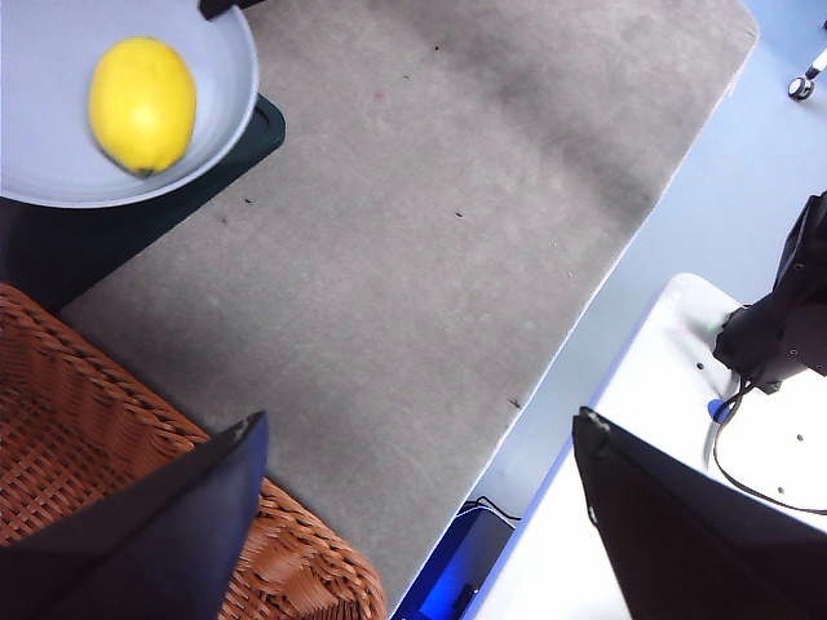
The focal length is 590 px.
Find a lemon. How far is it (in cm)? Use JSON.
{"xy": [142, 85], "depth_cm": 37.9}
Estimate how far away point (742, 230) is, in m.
1.813
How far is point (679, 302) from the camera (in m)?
0.497
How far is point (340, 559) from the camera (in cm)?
29.5
